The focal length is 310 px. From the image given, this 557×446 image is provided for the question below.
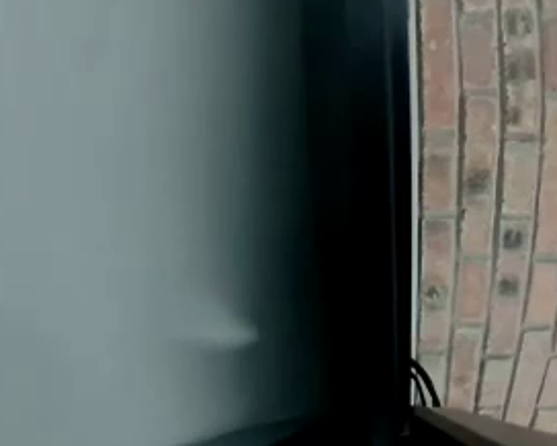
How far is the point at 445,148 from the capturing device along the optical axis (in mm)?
423

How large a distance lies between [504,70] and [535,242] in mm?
274

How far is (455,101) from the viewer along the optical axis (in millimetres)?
405

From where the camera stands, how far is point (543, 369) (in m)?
0.375

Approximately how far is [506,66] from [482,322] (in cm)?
42.2

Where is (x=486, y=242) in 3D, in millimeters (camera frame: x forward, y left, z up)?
(409, -321, -24)

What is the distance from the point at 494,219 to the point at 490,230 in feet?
0.058

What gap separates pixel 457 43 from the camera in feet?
1.281

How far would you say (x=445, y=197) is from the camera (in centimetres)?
43.3

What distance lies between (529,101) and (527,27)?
0.119 metres

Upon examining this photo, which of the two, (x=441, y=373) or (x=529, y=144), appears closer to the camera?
(x=529, y=144)

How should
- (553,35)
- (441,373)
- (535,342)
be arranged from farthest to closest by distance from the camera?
(441,373) → (535,342) → (553,35)

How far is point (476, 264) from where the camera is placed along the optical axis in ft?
1.381

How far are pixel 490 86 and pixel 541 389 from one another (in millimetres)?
552

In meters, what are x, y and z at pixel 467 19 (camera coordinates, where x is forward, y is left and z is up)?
(0.376, -0.263, 0.326)

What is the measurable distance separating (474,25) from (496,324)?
1.622 feet

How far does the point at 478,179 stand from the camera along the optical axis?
40.4 cm

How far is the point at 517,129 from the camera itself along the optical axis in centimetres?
36.4

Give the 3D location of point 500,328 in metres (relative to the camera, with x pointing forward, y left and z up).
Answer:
(0.410, -0.369, -0.176)

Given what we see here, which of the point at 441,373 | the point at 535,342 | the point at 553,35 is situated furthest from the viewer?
the point at 441,373

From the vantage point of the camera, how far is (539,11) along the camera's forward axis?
0.317 metres
